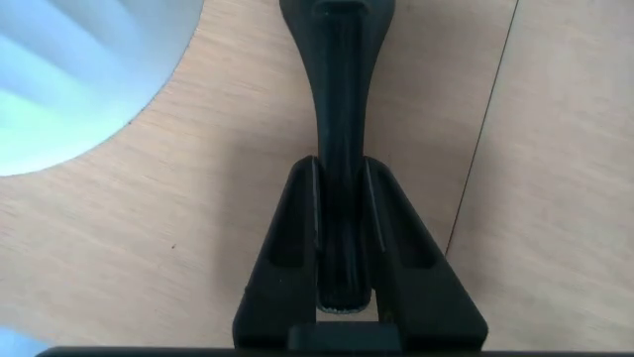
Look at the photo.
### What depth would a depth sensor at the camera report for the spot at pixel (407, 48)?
5.2 inches.

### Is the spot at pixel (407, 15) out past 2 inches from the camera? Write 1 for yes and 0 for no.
1

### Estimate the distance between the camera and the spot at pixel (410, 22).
5.2 inches.

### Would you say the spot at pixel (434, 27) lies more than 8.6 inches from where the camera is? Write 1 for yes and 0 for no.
0

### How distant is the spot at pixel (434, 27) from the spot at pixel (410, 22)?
0.4 inches.

